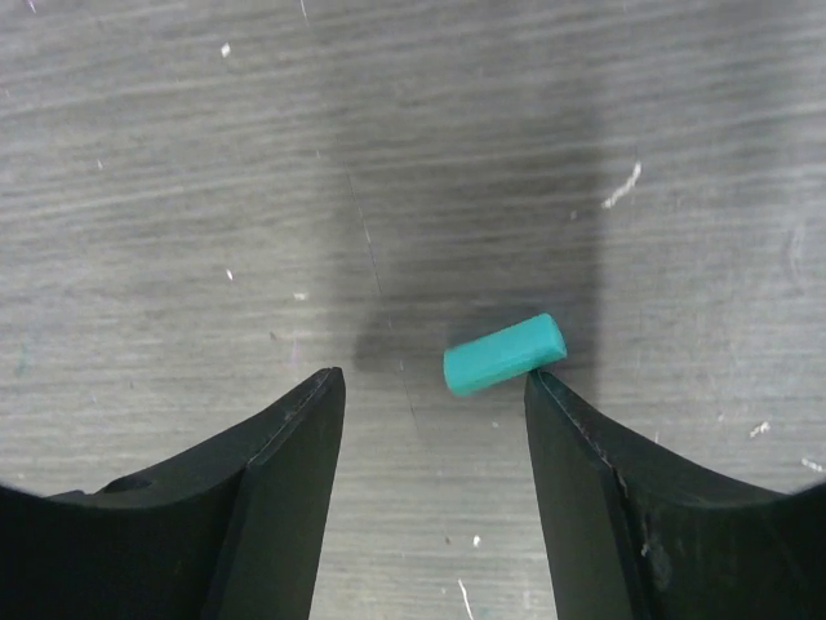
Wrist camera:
How far are the gripper fingertips from the small teal pen cap at (488, 361), in centimeters? Answer: 1.7
